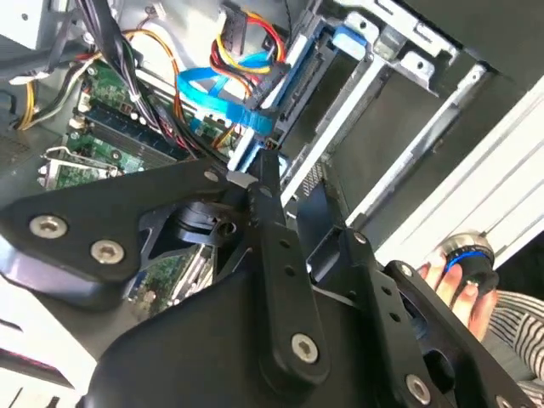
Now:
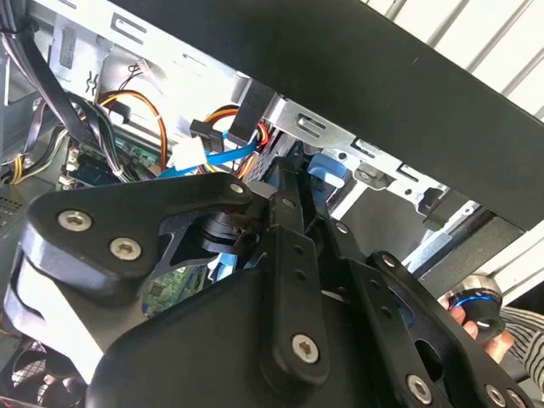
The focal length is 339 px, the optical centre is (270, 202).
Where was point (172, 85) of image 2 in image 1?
[186, 30]
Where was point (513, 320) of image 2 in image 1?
[503, 303]
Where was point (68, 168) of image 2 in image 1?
[80, 109]
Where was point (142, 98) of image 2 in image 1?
[157, 38]
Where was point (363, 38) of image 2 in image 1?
out of view
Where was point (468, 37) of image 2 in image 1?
out of view
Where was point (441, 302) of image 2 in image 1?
[438, 259]
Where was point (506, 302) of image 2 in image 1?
[498, 263]
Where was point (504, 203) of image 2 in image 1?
[507, 61]
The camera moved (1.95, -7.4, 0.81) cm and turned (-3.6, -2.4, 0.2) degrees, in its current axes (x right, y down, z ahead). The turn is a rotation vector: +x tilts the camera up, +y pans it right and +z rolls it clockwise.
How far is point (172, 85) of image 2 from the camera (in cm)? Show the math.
Match in image 1: (186, 30)
Lens distortion: small
Corrected for the turn = (186, 30) rotated by (3.6, 2.4, -0.2) degrees = (198, 4)
Parallax in y = 4 - 85 = -81 px
Pixels from centre = 4 - 202 = -198 px
Depth = (focal length · move down - pixels from centre · move ahead) / parallax = (339 · (-7.4) - (-198) · 0.81) / (-81) = (-2508.6 - (-160.38)) / (-81) = -2348.22 / (-81) = 29.0 cm
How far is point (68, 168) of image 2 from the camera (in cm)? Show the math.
Match in image 1: (80, 109)
Lens distortion: small
Corrected for the turn = (80, 109) rotated by (3.6, 2.4, -0.2) degrees = (94, 89)
Parallax in y = 89 - 168 = -79 px
Pixels from centre = 89 - 202 = -113 px
Depth = (focal length · move down - pixels from centre · move ahead) / parallax = (339 · (-7.4) - (-113) · 0.81) / (-79) = (-2508.6 - (-91.53)) / (-79) = -2417.07 / (-79) = 30.6 cm
